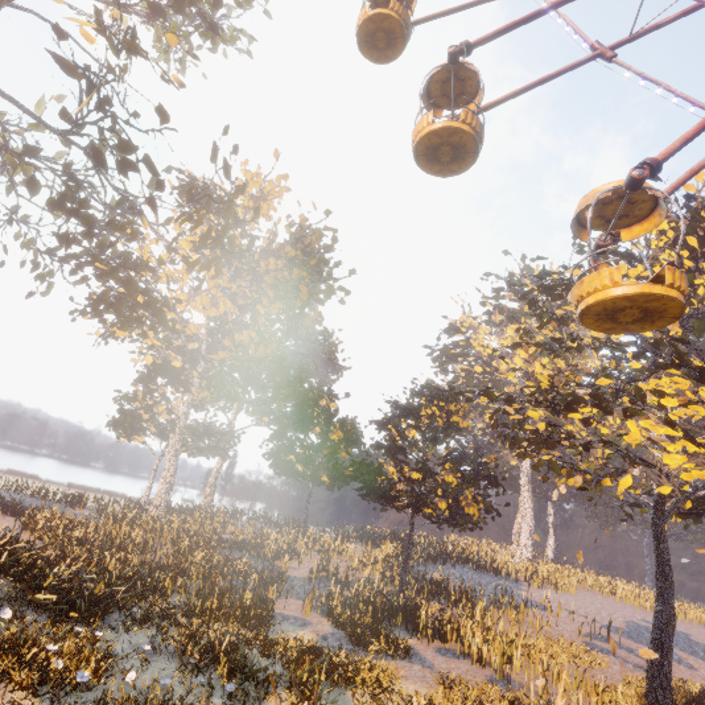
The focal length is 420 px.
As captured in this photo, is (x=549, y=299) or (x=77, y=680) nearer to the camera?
(x=77, y=680)

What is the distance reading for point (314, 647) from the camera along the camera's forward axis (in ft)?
48.2

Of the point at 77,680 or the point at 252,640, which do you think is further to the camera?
the point at 252,640

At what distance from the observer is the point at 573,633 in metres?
24.2

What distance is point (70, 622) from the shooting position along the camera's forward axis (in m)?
11.7

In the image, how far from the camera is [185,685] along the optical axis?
417 inches

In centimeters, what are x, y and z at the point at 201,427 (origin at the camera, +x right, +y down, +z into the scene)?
(-1474, 710, 4049)

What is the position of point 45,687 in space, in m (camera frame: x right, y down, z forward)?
(-6.53, 7.06, 9.01)

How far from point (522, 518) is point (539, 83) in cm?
5536

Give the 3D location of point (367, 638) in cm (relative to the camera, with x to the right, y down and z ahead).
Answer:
(51, 1109, 1729)

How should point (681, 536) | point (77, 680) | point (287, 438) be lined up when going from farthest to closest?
point (681, 536)
point (287, 438)
point (77, 680)

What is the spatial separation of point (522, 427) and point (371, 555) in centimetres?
1492

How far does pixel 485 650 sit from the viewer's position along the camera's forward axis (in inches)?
698

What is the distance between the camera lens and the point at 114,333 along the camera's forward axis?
96.1 feet

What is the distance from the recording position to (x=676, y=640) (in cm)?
2779

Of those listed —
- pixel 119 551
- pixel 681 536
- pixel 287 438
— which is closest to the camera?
pixel 119 551

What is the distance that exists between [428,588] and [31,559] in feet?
65.0

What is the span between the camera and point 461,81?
11.0 metres

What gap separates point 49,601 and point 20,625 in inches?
33.5

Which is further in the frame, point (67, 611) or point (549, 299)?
point (549, 299)

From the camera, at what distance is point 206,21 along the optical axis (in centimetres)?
2149

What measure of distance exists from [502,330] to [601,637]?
134 feet

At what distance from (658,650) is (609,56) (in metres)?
19.4
